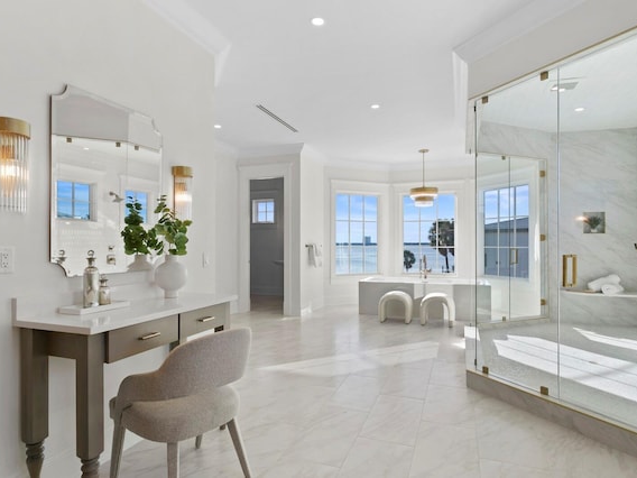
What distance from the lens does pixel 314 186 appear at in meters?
7.31

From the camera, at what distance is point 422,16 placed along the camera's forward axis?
3.01 meters

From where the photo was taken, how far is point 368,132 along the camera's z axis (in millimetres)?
6055

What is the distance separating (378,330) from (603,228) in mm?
3290

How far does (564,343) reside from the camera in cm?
298

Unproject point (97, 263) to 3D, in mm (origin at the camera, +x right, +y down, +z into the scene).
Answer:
(-1199, 131, 2334)

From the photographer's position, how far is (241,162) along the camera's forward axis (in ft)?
23.2

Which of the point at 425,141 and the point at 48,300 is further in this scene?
the point at 425,141

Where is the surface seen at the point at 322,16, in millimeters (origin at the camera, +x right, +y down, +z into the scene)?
(30, -1583, 3012)

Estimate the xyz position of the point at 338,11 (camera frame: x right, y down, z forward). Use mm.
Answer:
(139, -1584, 2950)

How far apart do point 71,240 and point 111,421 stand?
106 centimetres

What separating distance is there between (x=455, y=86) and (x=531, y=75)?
1286 millimetres

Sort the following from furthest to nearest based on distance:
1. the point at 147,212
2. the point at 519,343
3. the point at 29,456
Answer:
the point at 519,343 → the point at 147,212 → the point at 29,456

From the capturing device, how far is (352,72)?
3949mm

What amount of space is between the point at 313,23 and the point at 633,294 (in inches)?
111

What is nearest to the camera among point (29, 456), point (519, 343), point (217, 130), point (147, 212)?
point (29, 456)

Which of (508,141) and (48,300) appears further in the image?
(508,141)

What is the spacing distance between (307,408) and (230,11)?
285 cm

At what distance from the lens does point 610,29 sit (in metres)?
2.43

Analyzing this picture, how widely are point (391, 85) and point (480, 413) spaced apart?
122 inches

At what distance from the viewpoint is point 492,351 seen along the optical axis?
335 cm

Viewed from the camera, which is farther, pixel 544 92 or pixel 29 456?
pixel 544 92

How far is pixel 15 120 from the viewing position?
1821 millimetres
